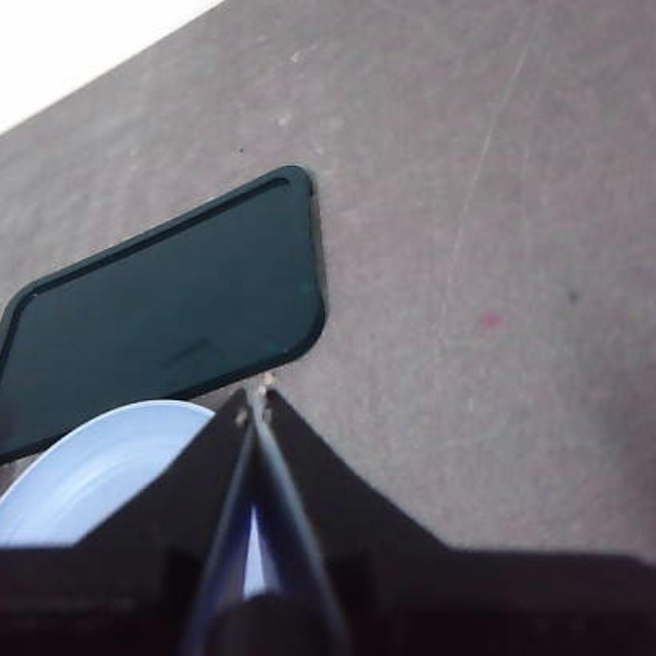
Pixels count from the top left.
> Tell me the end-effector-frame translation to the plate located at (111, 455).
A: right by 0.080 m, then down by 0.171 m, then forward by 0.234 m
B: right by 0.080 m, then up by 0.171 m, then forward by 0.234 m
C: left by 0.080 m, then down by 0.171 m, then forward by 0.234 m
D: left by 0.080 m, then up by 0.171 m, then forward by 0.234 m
C
